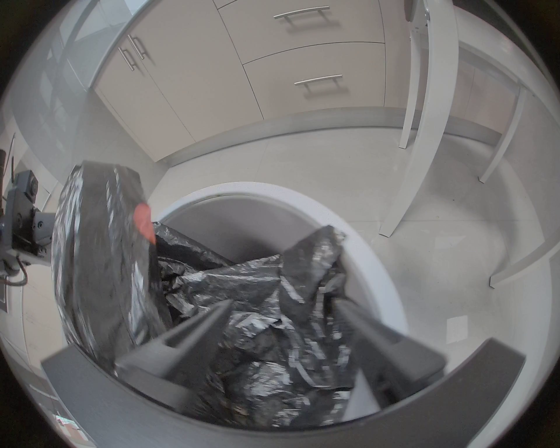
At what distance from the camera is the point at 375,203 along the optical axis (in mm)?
341

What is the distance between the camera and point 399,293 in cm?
23.0

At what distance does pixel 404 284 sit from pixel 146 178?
1253mm

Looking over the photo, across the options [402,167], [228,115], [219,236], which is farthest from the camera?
[228,115]

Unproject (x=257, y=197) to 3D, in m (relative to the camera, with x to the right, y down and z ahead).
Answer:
(-0.017, -0.021, 0.111)

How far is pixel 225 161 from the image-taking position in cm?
64.5

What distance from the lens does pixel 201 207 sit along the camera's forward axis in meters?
0.134

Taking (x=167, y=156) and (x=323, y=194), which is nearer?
(x=323, y=194)

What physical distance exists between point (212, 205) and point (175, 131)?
2.522 ft

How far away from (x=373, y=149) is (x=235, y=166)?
1.747ft

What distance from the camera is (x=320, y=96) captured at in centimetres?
40.9

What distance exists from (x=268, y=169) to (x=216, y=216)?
42.1 centimetres

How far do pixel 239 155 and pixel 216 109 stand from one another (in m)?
0.220

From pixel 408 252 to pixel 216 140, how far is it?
2.881ft

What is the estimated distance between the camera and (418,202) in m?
0.303

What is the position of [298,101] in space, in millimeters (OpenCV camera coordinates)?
(66, -438, 437)

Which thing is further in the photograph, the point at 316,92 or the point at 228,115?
the point at 228,115

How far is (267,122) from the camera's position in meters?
0.570

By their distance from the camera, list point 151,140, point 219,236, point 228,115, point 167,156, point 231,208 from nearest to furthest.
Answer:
1. point 231,208
2. point 219,236
3. point 228,115
4. point 151,140
5. point 167,156

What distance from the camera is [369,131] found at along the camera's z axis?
49.3 centimetres

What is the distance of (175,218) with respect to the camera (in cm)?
13.5

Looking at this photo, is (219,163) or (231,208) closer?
(231,208)

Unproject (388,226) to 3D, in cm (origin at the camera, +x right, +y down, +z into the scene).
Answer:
(22.2, 0.2, 26.6)
